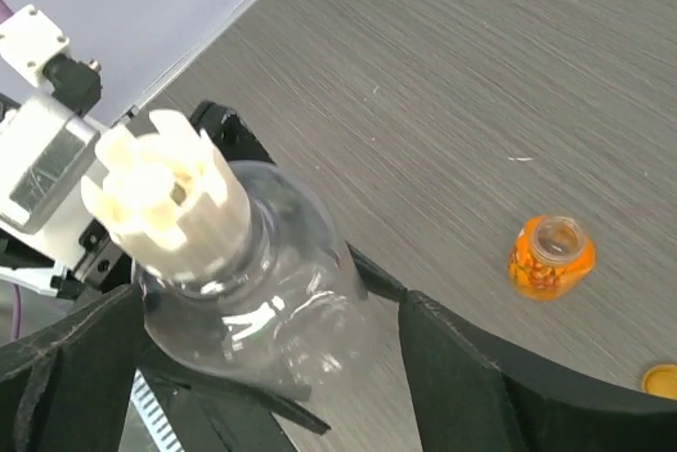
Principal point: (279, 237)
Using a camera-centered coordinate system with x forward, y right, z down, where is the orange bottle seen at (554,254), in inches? (15.5, 8.5, 0.5)
